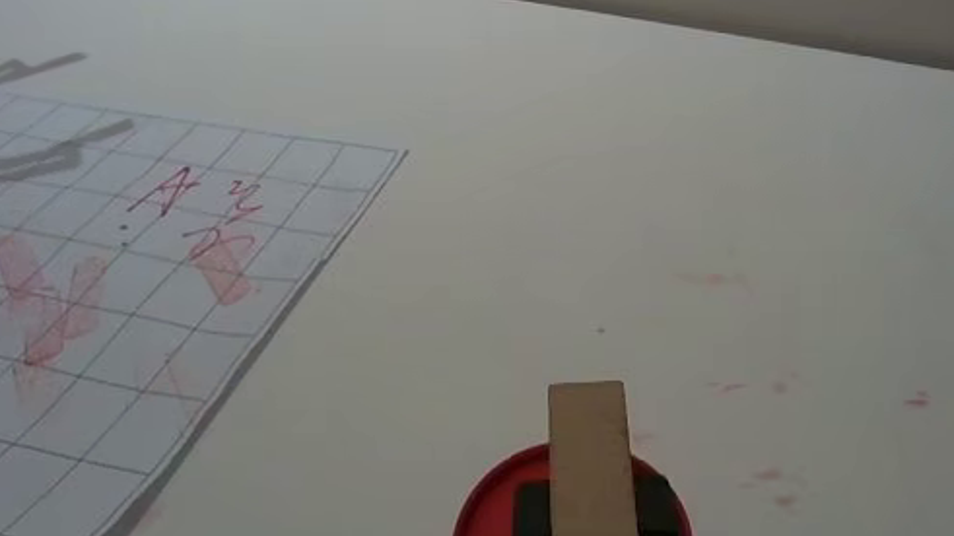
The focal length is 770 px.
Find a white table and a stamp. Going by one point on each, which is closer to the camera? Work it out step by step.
White table: at (826, 228), depth: about 30.6 cm
Stamp: at (591, 498), depth: about 16.1 cm
Depths: 16.1 < 30.6
Closer to the camera: stamp
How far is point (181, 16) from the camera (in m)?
0.436
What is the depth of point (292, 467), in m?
0.233
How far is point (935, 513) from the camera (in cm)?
22.0
